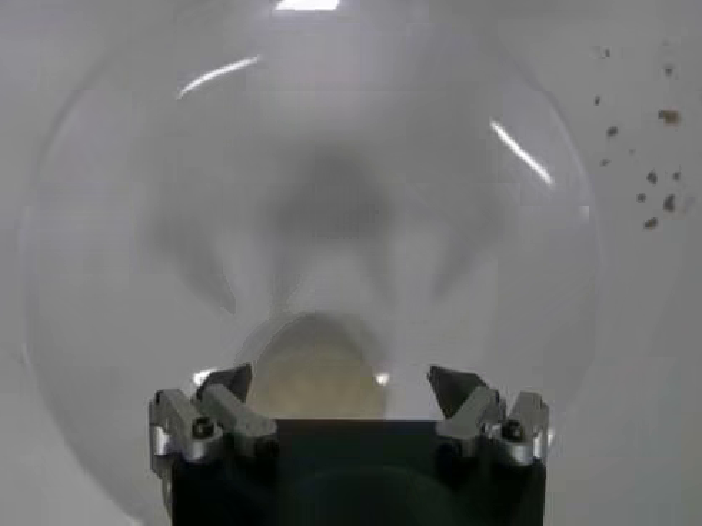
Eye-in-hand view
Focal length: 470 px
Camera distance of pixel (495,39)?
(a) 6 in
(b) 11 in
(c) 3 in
(b)
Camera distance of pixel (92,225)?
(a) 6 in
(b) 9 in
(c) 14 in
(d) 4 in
(b)
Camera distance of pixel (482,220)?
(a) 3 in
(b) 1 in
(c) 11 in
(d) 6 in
(c)
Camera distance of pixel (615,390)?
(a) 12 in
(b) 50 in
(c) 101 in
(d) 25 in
(a)
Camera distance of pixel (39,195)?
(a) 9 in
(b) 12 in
(a)
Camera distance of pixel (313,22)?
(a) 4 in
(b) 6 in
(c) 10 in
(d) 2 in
(c)
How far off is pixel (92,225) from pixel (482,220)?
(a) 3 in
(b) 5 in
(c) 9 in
(c)
